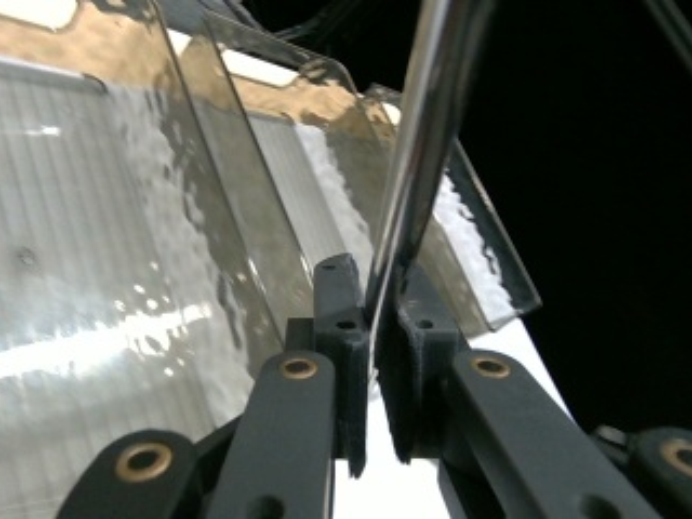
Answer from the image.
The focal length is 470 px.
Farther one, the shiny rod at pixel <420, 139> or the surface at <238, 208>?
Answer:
The surface at <238, 208>
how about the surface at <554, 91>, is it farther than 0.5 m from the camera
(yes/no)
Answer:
Yes
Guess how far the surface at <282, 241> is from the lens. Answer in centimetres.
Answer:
Approx. 27.3 cm
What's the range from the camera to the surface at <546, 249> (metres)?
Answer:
Approx. 1.199 m
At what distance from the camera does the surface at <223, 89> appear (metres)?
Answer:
Approx. 0.295 m
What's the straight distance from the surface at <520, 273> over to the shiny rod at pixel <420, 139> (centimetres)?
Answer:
Approx. 51.0 cm
